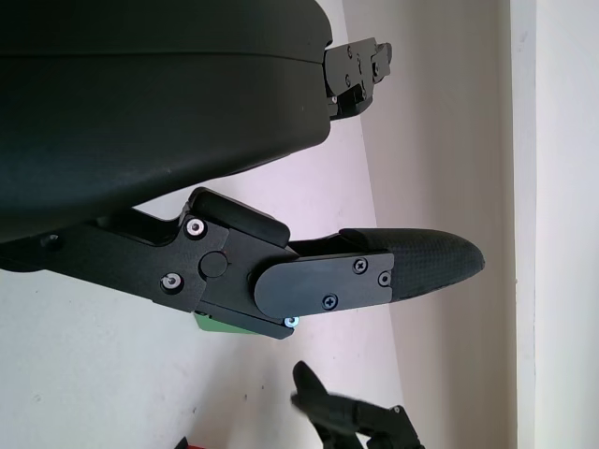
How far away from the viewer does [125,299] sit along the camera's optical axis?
179 millimetres

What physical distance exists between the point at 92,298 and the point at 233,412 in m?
0.134

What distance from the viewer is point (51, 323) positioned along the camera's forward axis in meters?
0.148

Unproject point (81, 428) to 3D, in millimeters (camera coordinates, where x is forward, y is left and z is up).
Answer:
(155, 92, -88)

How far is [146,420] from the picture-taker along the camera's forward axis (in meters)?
0.183

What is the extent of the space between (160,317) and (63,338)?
0.051 meters

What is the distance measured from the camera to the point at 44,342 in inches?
5.70

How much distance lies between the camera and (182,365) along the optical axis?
207 mm

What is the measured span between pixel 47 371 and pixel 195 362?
85 millimetres

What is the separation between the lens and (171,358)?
20.2 centimetres

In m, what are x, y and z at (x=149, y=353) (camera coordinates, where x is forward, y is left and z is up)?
(0.189, 0.077, -0.068)

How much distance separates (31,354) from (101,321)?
3.0 cm

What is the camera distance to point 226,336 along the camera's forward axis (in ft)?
0.803

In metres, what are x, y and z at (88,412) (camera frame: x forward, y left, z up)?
(0.158, 0.091, -0.083)

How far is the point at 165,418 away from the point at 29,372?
7.8 cm

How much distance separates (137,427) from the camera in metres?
0.178

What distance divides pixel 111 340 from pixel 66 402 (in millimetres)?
29

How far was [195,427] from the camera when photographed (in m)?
0.212
